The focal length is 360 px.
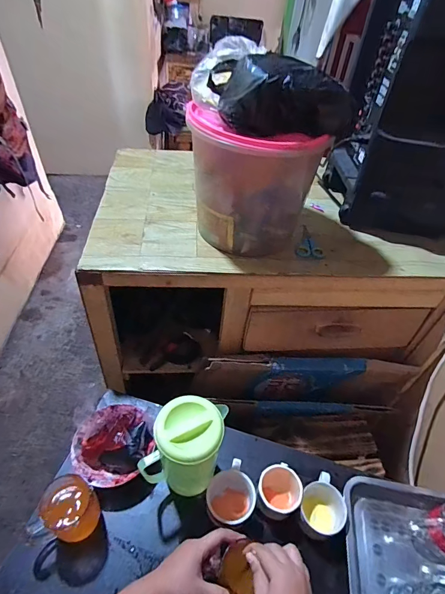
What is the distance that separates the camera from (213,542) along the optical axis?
518 millimetres

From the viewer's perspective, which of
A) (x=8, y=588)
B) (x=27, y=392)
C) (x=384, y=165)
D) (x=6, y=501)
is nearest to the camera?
(x=8, y=588)

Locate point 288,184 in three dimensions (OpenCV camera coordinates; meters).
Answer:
(0.121, -0.206, 0.651)

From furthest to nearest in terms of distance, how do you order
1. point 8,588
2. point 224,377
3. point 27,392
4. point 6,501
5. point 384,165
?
point 27,392 > point 6,501 > point 224,377 > point 384,165 > point 8,588

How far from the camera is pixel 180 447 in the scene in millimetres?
542

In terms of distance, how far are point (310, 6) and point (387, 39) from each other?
0.61 metres

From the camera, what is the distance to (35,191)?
1730mm

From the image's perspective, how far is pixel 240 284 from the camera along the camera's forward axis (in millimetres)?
701

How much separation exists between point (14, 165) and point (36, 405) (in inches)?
38.06

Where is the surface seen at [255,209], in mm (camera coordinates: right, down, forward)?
(61, -164, 667)

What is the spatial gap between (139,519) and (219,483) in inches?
6.00

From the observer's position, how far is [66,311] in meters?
1.79

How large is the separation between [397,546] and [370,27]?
0.99 m

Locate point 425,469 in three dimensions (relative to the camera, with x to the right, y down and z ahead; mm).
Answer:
(478, 406, 837)

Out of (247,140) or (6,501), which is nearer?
(247,140)

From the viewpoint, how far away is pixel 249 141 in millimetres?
581

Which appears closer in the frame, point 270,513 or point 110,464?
point 270,513

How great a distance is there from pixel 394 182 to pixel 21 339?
5.306ft

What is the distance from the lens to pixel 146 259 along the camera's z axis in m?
0.68

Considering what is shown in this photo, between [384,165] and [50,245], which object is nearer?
[384,165]

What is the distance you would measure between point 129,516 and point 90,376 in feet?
3.30

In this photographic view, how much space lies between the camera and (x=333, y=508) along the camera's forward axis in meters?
0.65

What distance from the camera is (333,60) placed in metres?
1.02
